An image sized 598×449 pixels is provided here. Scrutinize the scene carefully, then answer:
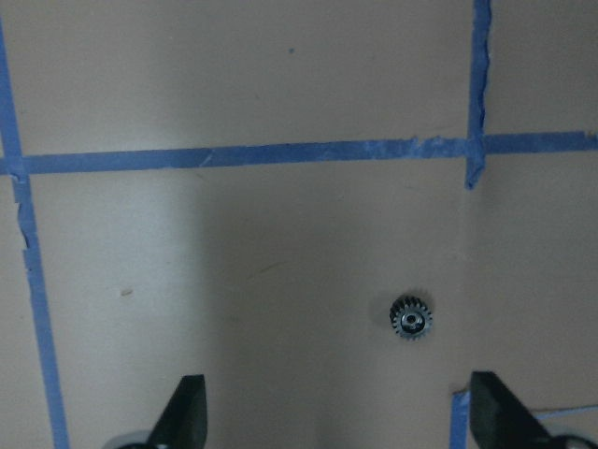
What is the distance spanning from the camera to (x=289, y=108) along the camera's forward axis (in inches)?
8.16

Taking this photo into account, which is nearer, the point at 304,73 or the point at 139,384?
the point at 304,73

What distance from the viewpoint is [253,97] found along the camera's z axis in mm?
207

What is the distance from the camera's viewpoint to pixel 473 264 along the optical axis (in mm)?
222

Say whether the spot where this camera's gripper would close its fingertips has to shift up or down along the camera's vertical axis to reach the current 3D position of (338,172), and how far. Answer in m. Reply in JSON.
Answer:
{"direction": "up", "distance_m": 0.084}

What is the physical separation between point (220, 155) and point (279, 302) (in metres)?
0.082

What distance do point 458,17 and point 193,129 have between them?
0.134 meters

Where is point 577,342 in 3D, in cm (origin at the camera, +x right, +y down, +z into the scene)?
(14.9, 6.5, 23.4)

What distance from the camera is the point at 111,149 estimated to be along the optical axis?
214mm

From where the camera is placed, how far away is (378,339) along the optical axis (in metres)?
0.233

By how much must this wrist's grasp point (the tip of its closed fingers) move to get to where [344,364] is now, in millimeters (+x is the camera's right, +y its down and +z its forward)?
(11, 19, 77)

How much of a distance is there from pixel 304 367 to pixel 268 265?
2.42 inches

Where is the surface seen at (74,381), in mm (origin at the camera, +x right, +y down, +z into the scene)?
(-129, 89, 243)

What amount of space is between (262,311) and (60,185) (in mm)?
121

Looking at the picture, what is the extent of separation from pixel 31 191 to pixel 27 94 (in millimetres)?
48

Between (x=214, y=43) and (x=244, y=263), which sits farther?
(x=244, y=263)

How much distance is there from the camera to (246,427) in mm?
248

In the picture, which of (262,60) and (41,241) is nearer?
(262,60)

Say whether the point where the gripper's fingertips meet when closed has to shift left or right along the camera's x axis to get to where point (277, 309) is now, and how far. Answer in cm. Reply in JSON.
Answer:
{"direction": "left", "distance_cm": 2.5}

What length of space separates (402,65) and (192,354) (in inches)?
7.26

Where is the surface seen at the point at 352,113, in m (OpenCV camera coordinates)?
(0.024, -0.053, 0.207)

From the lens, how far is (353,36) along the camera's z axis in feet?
0.656

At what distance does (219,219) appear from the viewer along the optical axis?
0.723 feet

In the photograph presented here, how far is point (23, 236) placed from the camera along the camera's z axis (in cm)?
22.9

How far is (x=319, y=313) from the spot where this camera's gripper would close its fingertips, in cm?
7.1
